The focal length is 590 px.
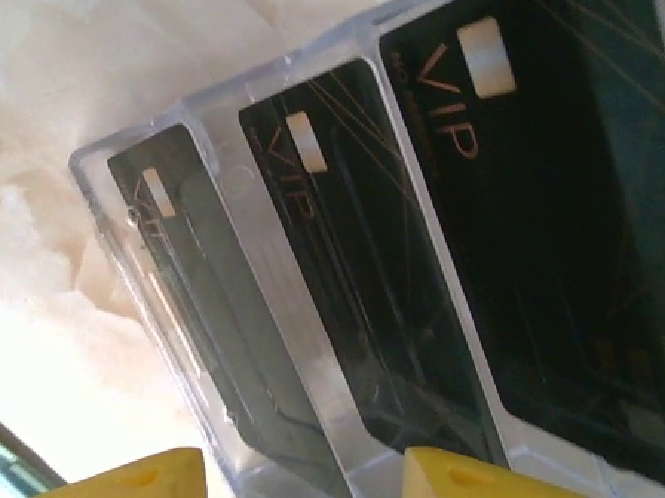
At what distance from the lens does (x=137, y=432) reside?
6.19 inches

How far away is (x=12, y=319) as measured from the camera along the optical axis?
0.144 m

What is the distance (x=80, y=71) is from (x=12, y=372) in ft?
0.258

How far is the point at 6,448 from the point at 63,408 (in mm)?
18

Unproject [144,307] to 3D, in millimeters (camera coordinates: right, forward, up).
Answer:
(-50, 152, -16)

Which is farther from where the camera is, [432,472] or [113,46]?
[113,46]

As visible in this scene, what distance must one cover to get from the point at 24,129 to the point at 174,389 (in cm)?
7.7

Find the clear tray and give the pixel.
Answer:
[123, 175]

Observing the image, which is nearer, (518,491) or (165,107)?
(518,491)

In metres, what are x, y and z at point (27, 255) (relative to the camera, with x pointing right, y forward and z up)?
(-0.077, 0.142, -0.002)

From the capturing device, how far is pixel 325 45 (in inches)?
5.87

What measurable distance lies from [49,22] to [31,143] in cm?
2.9

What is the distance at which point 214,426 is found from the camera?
16.3cm

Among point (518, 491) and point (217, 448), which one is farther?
point (217, 448)

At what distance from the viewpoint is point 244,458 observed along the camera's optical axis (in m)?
0.166

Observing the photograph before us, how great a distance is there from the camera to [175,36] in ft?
0.471

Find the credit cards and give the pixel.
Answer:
(539, 190)

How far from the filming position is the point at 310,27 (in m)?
0.152

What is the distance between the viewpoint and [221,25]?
0.146 m
